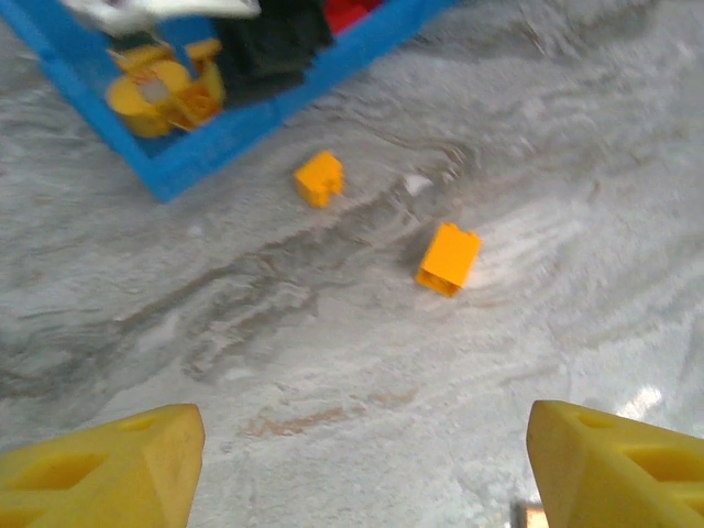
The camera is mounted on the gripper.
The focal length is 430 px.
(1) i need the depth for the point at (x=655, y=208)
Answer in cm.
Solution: Roughly 35.2 centimetres.
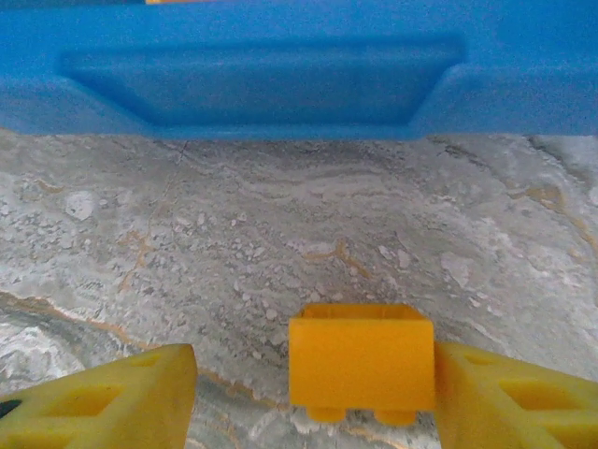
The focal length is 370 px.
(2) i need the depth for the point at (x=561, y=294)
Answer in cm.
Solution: Roughly 10.5 centimetres.
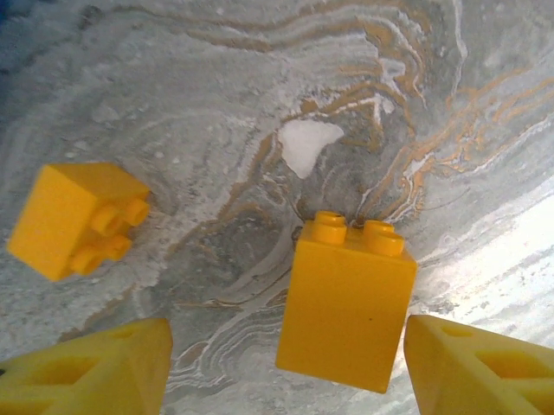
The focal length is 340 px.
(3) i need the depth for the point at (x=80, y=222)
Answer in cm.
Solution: Roughly 9.9 centimetres.
